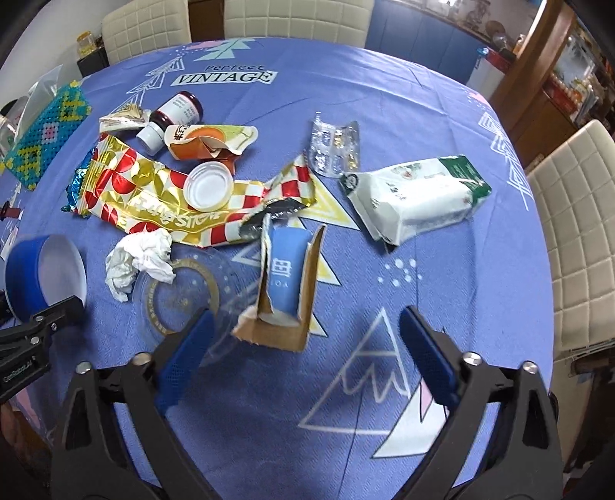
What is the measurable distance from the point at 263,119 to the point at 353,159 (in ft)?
0.35

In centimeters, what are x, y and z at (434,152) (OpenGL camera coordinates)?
(14.3, 10.6, -22.1)

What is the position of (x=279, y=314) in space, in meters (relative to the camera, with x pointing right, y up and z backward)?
(-0.017, -0.042, -0.146)

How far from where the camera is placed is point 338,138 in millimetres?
211

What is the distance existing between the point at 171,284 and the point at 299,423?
13.1 centimetres

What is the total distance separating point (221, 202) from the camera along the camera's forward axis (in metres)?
0.17

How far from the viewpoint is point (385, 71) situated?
29.5 cm

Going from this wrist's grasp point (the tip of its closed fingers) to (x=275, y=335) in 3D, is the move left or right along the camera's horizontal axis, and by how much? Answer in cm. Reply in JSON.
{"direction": "left", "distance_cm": 2.1}

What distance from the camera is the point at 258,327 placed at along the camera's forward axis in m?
0.14

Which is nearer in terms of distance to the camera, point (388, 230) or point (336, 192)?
point (388, 230)

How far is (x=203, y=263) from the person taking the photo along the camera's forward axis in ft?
0.52

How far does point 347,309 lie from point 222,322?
3.33 inches

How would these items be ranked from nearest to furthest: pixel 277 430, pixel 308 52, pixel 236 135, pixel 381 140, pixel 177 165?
pixel 277 430
pixel 236 135
pixel 177 165
pixel 381 140
pixel 308 52

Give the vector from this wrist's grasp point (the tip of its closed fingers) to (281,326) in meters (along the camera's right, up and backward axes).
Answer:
(-0.017, -0.014, -0.015)

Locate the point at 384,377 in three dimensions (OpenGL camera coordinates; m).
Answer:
(0.053, -0.088, -0.137)

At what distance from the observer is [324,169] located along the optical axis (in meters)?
0.20

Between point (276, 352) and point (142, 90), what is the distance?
430mm

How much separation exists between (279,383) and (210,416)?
0.183 feet

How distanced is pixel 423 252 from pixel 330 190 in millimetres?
90

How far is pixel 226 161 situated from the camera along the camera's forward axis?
0.592 ft

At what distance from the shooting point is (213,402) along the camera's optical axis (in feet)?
0.41

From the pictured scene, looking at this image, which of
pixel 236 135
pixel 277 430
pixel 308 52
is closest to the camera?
pixel 277 430

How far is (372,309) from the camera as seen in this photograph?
156 mm

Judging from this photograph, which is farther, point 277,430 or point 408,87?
point 408,87

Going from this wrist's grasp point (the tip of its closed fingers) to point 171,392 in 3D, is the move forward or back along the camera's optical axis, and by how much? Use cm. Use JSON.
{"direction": "back", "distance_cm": 6.8}

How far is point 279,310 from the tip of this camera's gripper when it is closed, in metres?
0.03

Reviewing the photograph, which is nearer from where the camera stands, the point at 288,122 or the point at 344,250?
the point at 344,250
